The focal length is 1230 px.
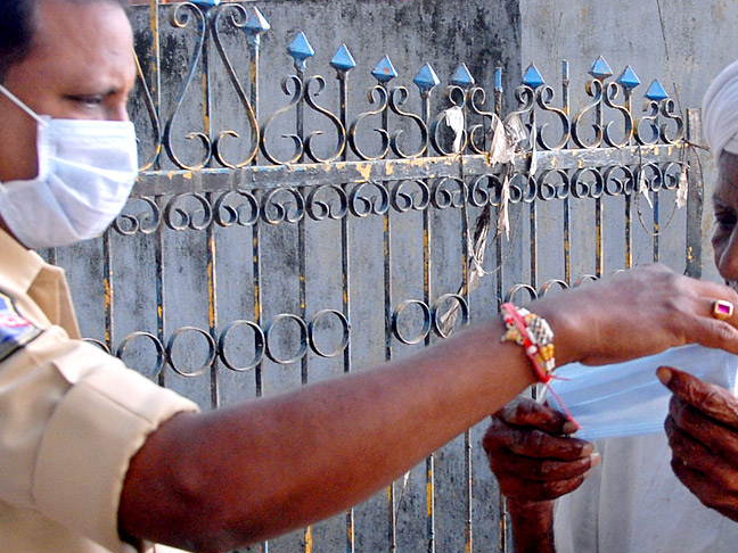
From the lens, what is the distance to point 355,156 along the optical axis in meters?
3.46

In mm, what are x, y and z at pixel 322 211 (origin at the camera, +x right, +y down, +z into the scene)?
(-127, -179, 3396)

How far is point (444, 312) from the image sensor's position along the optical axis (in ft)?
11.9

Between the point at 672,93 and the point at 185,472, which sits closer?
the point at 185,472

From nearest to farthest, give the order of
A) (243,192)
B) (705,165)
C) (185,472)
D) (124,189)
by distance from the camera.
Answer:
(185,472), (124,189), (243,192), (705,165)

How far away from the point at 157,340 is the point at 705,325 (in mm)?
1834

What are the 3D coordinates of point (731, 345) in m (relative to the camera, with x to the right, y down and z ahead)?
(0.43, 0.08, 1.47)

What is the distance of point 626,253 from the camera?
4.24 meters

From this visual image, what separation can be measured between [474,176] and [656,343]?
7.73 feet

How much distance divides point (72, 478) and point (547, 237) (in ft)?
12.5

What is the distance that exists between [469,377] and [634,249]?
11.3 ft

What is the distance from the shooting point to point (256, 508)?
1.19m

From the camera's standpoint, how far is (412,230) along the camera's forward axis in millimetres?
5122

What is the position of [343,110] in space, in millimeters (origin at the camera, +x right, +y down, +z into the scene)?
(-69, -447, 3352)

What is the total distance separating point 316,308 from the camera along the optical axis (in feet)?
17.6

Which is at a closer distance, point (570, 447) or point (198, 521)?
point (198, 521)

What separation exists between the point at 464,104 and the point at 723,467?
2176 millimetres

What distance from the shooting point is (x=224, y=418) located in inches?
47.4

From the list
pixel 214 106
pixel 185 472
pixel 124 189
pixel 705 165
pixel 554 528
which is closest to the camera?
pixel 185 472

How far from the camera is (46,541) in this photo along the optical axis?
1.39 meters

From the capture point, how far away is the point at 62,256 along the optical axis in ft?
19.2

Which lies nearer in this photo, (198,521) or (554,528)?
(198,521)

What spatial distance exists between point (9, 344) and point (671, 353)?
0.91m
